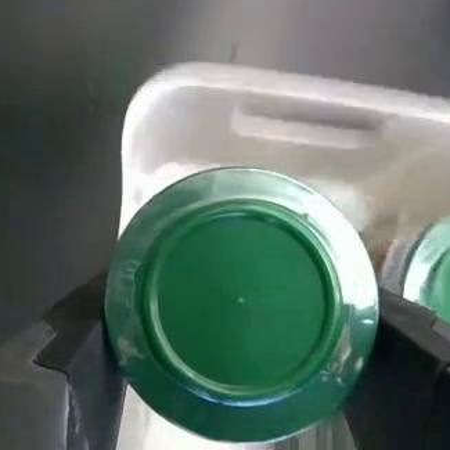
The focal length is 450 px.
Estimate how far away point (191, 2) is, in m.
0.253
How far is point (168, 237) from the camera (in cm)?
7.5
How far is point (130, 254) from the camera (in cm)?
7.8
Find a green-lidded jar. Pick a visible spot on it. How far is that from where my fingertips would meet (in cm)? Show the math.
Where the fingertips would meet: at (224, 278), depth ≈ 10.9 cm
Green-lidded jar: at (241, 298), depth ≈ 7.4 cm
Ahead = object depth - fingertip depth = 7.4 - 10.9 = -3.5 cm
Right of the fingertips ≈ -0.1 cm
Down from the fingertips ≈ -0.3 cm
Total distance = sqrt(ahead^2 + right^2 + down^2) = sqrt((-3.5)^2 + (-0.1)^2 + (-0.3)^2) = 3.5 cm
